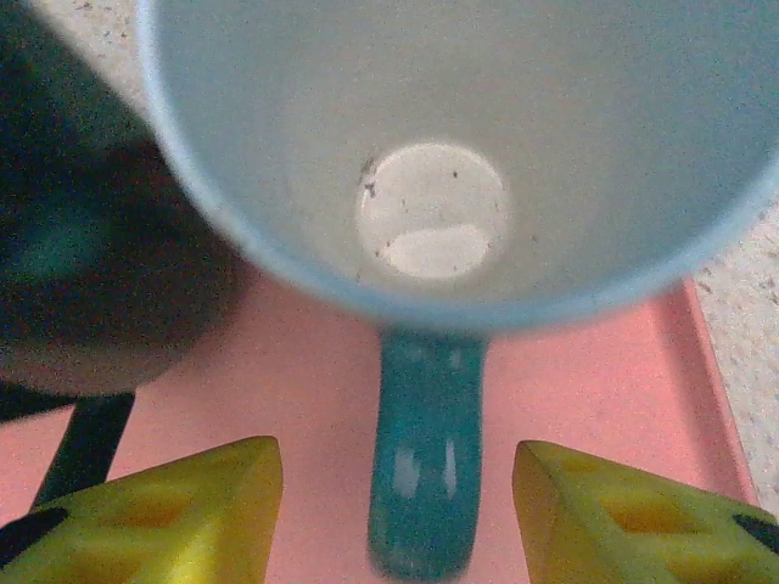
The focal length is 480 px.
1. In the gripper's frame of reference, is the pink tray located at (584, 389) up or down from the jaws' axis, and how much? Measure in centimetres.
Down 2.2 centimetres.
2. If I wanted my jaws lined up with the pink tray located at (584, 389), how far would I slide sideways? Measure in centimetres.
Right 5.9 centimetres.
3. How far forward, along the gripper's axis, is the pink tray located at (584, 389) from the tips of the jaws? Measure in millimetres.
51 millimetres.
